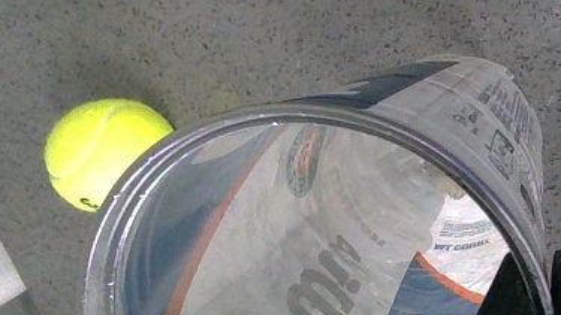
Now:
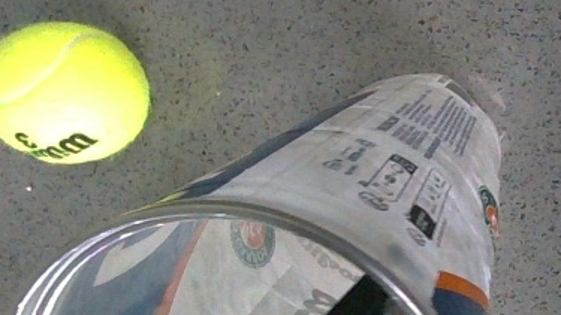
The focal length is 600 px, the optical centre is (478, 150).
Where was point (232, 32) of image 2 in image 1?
[235, 81]
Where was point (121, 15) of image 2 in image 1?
[146, 83]
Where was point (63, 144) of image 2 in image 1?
hidden
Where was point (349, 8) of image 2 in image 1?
[324, 44]
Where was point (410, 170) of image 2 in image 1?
moved
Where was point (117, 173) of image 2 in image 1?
hidden
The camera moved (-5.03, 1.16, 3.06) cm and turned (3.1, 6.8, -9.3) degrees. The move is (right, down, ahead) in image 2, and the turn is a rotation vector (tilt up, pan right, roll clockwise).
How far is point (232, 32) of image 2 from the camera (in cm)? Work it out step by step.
In image 1: (235, 81)
Lens distortion: small
With the camera's turn undone = (235, 81) rotated by (-3.1, -6.8, 9.3) degrees = (163, 65)
Disparity in x = 163 − 232 = -69 px
Pixels from centre = 163 − 478 = -315 px
Depth = (focal length × move right − pixels from centre × move ahead) / disparity = (600 × (-5.03) − (-315) × 3.06) / (-69) = (-3018 − (-963.9)) / (-69) = -2054.1 / (-69) = 29.8 cm
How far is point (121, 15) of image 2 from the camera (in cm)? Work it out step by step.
In image 1: (146, 83)
Lens distortion: small
With the camera's turn undone = (146, 83) rotated by (-3.1, -6.8, 9.3) degrees = (63, 49)
Disparity in x = 63 − 121 = -58 px
Pixels from centre = 63 − 478 = -415 px
Depth = (focal length × move right − pixels from centre × move ahead) / disparity = (600 × (-5.03) − (-415) × 3.06) / (-58) = (-3018 − (-1269.9)) / (-58) = -1748.1 / (-58) = 30.1 cm
